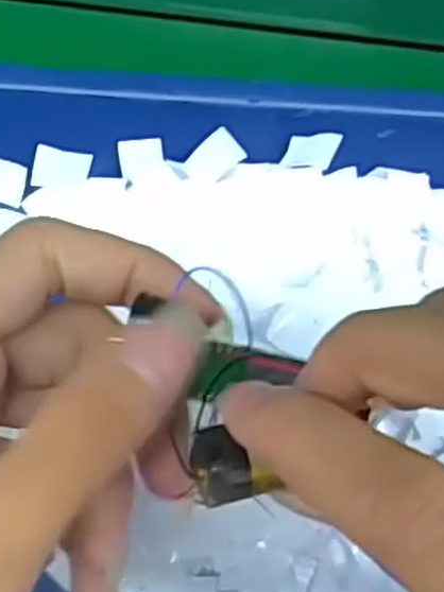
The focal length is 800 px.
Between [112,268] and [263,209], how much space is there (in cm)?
12.2

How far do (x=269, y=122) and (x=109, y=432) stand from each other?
0.156m

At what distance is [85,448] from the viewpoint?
0.489ft

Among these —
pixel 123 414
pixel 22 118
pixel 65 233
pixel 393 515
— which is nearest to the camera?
pixel 393 515

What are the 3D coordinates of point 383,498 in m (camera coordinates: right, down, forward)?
(0.025, 0.031, 0.125)

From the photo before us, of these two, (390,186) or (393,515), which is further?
(390,186)

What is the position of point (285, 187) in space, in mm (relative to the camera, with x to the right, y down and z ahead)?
(23, -39, 293)

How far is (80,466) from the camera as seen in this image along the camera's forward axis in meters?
0.148

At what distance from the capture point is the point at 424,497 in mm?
123

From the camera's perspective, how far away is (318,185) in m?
0.295

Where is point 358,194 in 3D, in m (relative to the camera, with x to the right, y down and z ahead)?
(0.049, -0.037, 0.297)

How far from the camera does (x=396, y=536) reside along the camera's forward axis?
12.3cm

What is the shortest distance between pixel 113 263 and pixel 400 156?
15.0cm

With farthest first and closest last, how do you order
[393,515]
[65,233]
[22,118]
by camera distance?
[22,118]
[65,233]
[393,515]

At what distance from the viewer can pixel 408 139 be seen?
0.952ft

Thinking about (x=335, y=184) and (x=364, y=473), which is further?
(x=335, y=184)

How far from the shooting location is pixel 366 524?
0.412 ft

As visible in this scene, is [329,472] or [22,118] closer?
[329,472]

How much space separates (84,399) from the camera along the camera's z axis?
5.94 inches

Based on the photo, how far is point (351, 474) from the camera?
5.08 inches

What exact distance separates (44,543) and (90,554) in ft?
0.153

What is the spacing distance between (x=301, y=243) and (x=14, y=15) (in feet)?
1.328
